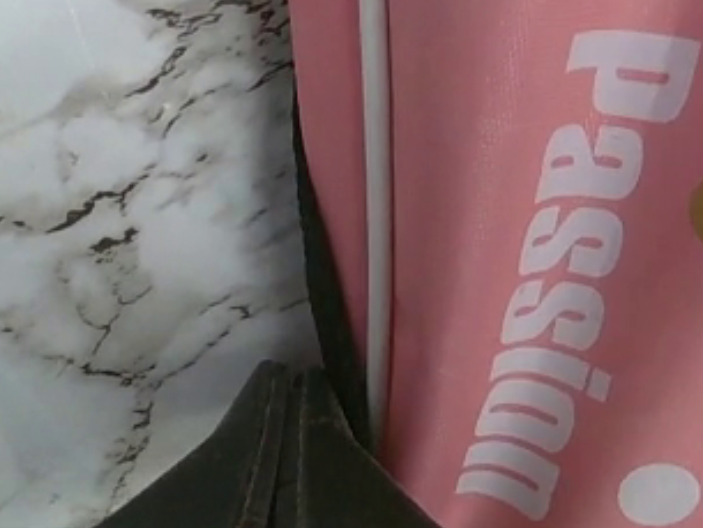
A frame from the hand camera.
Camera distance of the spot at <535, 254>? Around 5.3 inches.
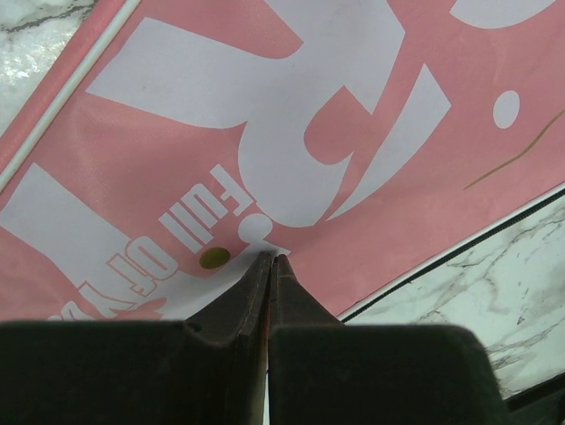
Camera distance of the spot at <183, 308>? Around 6.4 inches.
